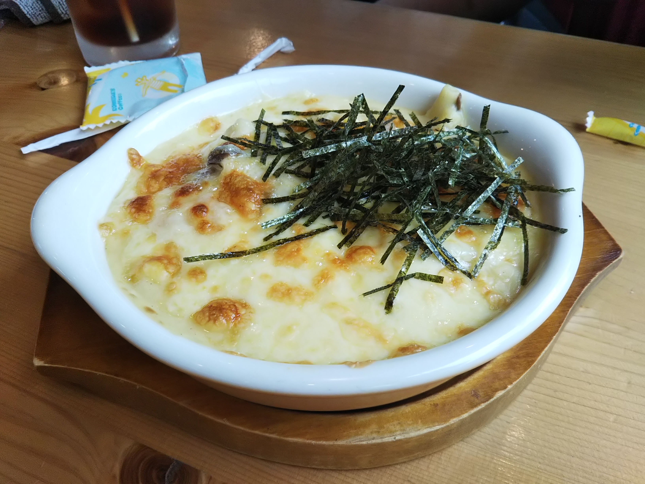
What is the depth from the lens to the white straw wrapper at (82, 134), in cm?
34.3
